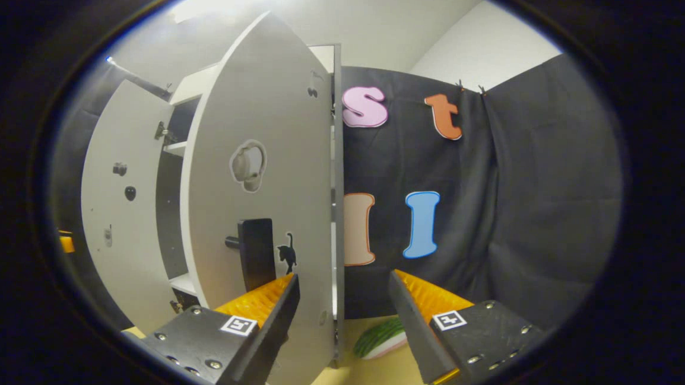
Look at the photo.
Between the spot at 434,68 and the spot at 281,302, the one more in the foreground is the spot at 281,302.
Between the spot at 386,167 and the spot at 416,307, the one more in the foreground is the spot at 416,307.
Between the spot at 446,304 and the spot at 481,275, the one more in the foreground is the spot at 446,304.
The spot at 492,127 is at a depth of 73.5 cm.
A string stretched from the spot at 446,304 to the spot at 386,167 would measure 68.8 cm.
